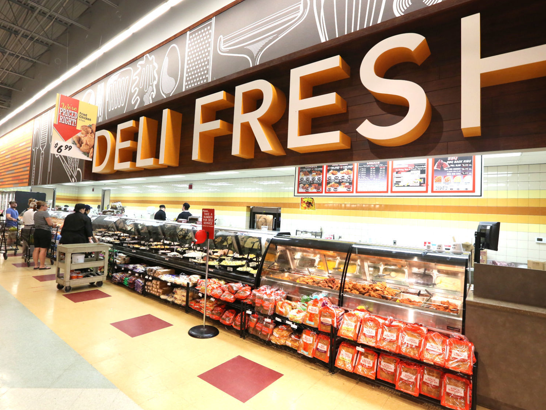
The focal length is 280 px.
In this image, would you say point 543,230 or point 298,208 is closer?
point 543,230

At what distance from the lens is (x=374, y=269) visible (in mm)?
3427

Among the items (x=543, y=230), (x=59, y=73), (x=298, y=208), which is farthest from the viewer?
(x=59, y=73)

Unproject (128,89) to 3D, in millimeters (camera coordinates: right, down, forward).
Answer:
(-4239, -3378, 7933)

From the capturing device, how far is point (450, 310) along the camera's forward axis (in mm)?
2771

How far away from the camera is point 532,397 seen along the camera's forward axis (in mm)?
2386

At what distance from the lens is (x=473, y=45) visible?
2568 millimetres

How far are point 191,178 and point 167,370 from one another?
16.5 ft

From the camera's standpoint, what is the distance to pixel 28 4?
31.9 feet

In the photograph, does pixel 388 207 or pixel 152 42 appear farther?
pixel 152 42

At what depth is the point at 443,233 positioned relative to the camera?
5.12 meters

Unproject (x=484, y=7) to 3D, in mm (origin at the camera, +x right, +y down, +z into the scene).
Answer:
(2000, -1872, 2643)

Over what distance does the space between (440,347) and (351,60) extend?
3289mm

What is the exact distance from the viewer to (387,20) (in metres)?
3.26

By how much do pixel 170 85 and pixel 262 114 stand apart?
406 cm

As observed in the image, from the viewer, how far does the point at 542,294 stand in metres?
2.53

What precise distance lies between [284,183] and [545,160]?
4.69 meters

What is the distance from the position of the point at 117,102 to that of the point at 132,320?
682 cm

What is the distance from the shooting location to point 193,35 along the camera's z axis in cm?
643

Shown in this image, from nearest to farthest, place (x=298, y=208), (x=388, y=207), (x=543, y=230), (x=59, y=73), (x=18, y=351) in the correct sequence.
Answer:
(x=18, y=351) → (x=543, y=230) → (x=388, y=207) → (x=298, y=208) → (x=59, y=73)

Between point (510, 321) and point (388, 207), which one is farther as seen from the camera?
point (388, 207)

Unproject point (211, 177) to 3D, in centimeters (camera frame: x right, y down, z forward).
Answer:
(-173, -78, 776)

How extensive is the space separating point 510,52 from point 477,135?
0.70m
